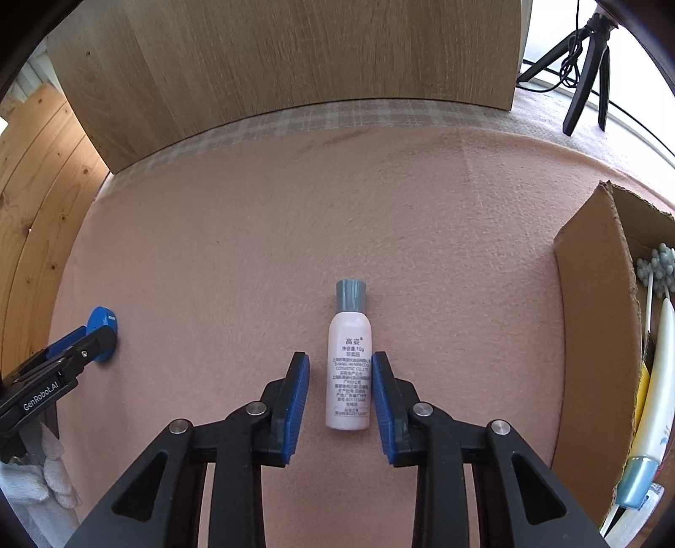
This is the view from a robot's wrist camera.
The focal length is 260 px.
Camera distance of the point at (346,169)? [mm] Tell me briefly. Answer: 171mm from the camera.
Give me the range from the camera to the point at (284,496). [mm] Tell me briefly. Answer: Around 108mm.
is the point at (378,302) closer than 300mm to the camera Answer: yes
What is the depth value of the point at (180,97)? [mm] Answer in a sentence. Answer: It's about 187mm away.
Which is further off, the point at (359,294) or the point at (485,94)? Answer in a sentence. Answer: The farther one is the point at (485,94).
